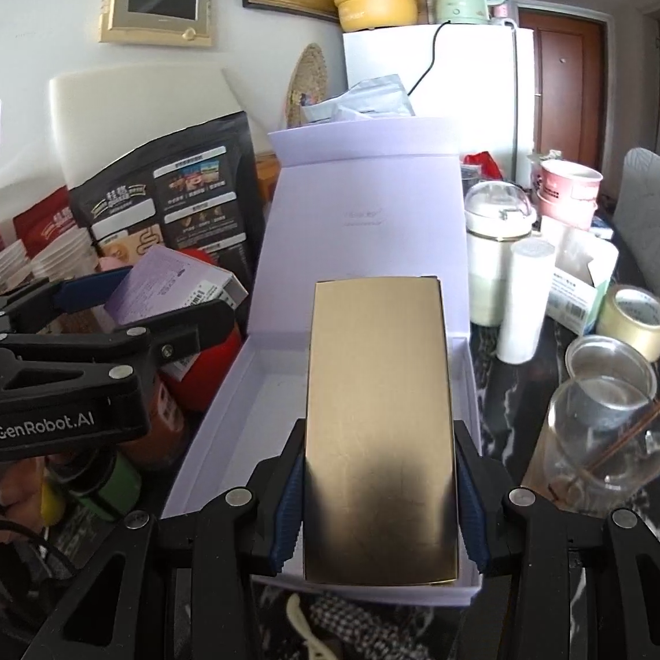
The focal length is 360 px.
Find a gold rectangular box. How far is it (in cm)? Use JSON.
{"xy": [380, 463], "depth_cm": 9.8}
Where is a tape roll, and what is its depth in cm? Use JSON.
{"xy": [637, 329], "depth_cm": 33.1}
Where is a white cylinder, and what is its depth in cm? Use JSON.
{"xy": [531, 256], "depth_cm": 29.8}
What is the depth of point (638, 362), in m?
0.287
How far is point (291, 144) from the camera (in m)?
0.378
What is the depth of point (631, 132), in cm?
213.3
